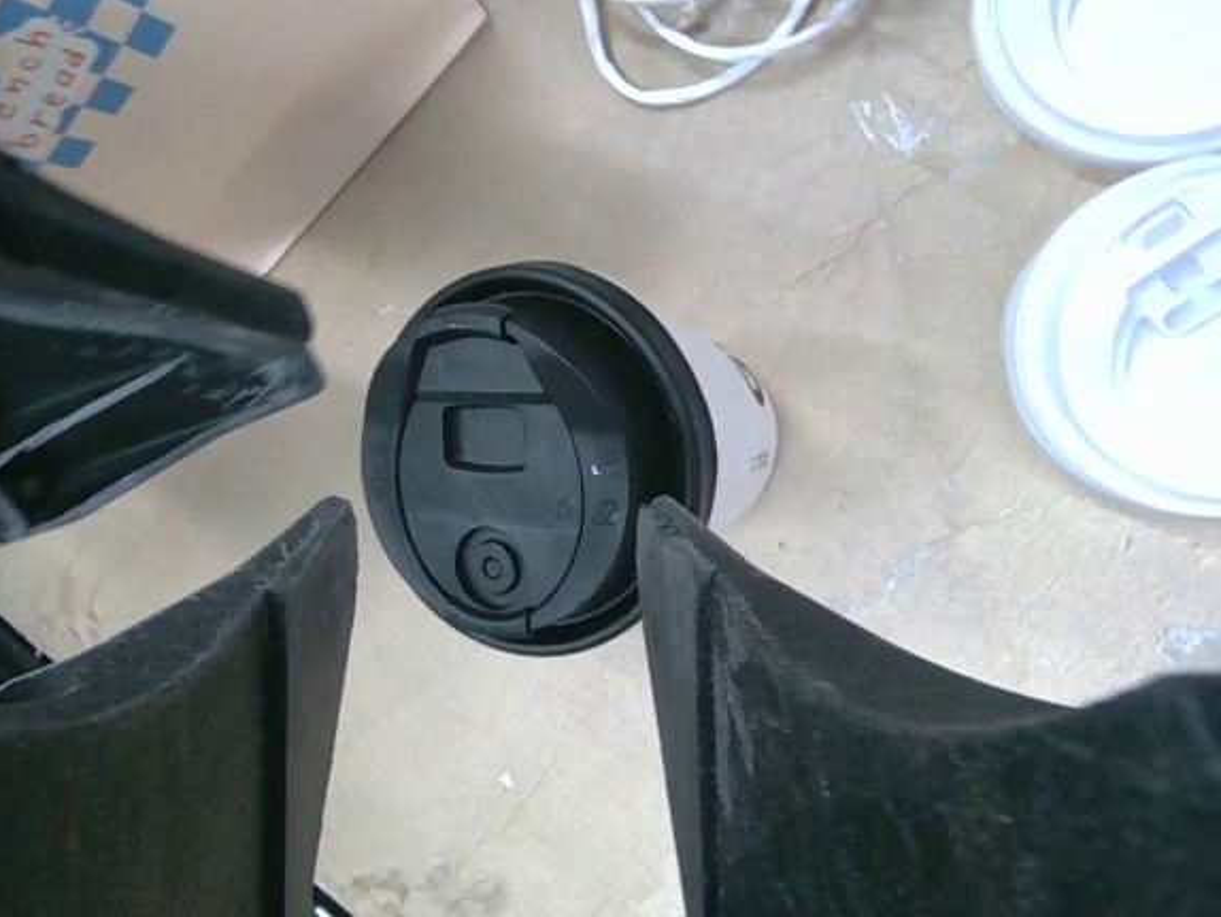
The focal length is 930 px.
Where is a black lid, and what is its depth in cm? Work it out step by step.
Location: (517, 432)
Opposite edges: (520, 294), (520, 652)
Apparent span = 652 - 294 = 358 px
Real span: about 7.6 cm
Distance = focal length * real span / apparent span = 930 * 7.6 / 358 = 19.7 cm
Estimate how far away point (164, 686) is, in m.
0.074
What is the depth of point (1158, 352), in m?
0.223
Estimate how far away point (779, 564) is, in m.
0.294
